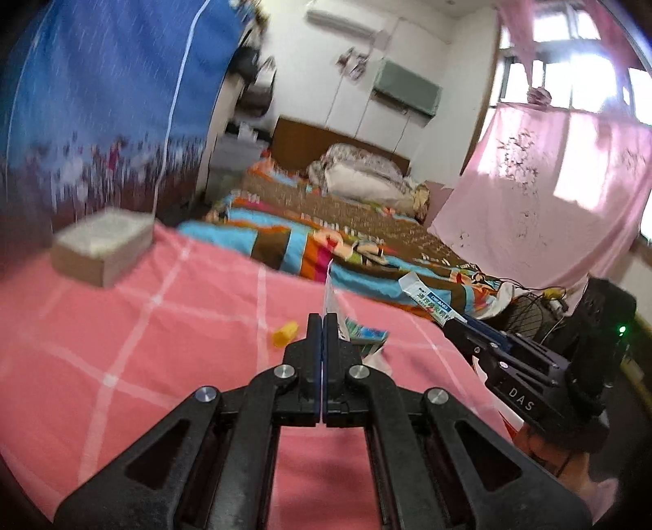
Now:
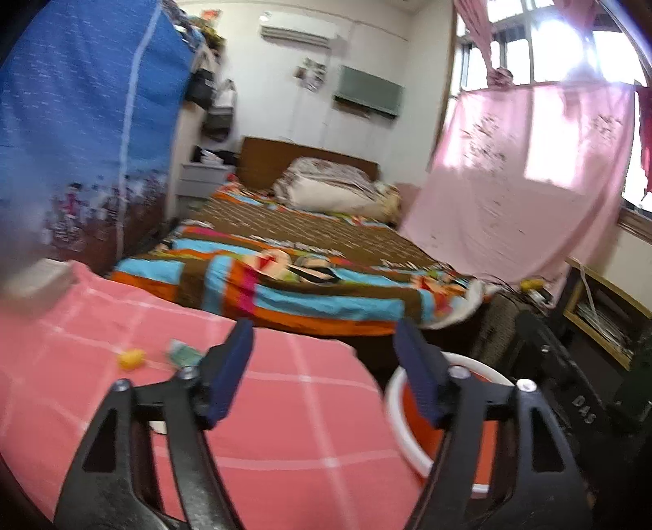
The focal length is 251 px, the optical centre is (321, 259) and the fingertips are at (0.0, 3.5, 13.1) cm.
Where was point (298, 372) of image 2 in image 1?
[428, 342]
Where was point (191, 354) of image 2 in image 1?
[353, 327]
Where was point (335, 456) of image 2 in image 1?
[473, 406]
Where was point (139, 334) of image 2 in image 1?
[279, 307]
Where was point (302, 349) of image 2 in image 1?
[418, 324]
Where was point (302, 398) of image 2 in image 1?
[439, 363]
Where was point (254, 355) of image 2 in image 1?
[389, 327]
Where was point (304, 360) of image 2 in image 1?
[425, 333]
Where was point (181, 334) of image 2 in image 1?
[317, 308]
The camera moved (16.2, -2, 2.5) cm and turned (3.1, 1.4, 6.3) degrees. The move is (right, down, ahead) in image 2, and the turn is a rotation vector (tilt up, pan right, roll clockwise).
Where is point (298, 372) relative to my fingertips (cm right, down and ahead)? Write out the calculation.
Same point in image 1: (428, 342)
Lens distortion: too large to triangulate
Estimated depth ~ 25.4 cm
Right of the camera ~ -2.5 cm
Down from the camera ~ 12.3 cm
Offset = (right, down, depth) - fingertips = (-2.5, 12.3, 25.4) - (0.0, 3.5, 13.1) = (-2.5, 8.8, 12.3) cm
Would closing now pinch that exact spot? no
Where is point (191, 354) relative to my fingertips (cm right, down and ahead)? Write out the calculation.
Same point in image 1: (353, 327)
Lens distortion: too large to triangulate
Estimated depth ~ 21.0 cm
Right of the camera ~ -12.8 cm
Down from the camera ~ 9.3 cm
Offset = (right, down, depth) - fingertips = (-12.8, 9.3, 21.0) - (0.0, 3.5, 13.1) = (-12.8, 5.8, 7.9) cm
Would closing now pinch that exact spot? no
